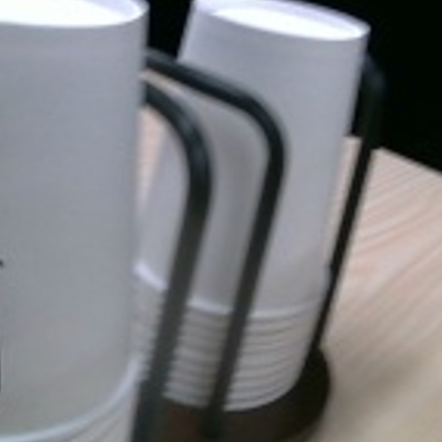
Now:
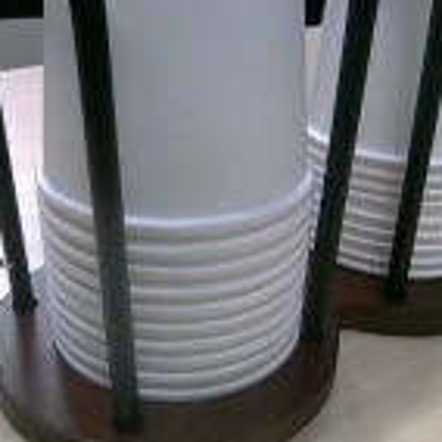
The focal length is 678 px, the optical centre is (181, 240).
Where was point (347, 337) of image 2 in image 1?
out of view
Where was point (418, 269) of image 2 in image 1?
[234, 402]
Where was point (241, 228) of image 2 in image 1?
[67, 437]
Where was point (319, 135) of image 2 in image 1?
[151, 277]
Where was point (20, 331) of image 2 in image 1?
out of view
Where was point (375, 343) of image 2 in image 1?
out of view
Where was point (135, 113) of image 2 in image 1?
out of view
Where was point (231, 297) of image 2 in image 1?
out of view
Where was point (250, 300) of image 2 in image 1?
out of view
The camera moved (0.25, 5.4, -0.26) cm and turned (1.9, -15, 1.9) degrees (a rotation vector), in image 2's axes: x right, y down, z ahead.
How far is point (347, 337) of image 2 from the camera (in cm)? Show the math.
Same point in image 1: out of view, so can't triangulate
Depth by eye: about 22.2 cm
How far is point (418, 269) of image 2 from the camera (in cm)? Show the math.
Same point in image 1: (234, 402)
Lens distortion: small
Without the rotation = (234, 402) rotated by (-1.9, 15, -1.9) degrees = (428, 431)
Shift in y = 431 - 269 = 162 px
Pixels from centre = 431 - 240 = 191 px
Depth = (focal length * move down - pixels from centre * move ahead) / shift = (678 * 5.4 - 191 * (-0.26)) / 162 = (3661.2 - (-49.66)) / 162 = 3710.86 / 162 = 22.9 cm
